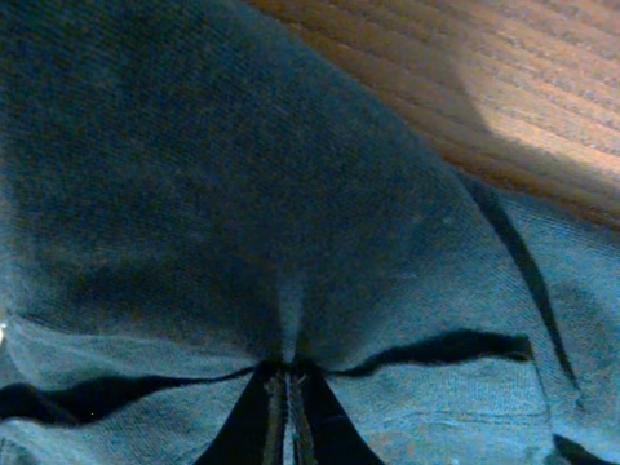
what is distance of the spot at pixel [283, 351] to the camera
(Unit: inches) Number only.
3.8

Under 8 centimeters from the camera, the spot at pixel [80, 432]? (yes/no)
No.

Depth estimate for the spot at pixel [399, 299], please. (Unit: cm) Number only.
9.3

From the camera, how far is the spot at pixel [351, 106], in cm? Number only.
7.5

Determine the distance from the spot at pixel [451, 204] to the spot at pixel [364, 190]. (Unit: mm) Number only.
17

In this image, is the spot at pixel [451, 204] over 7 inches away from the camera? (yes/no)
No.

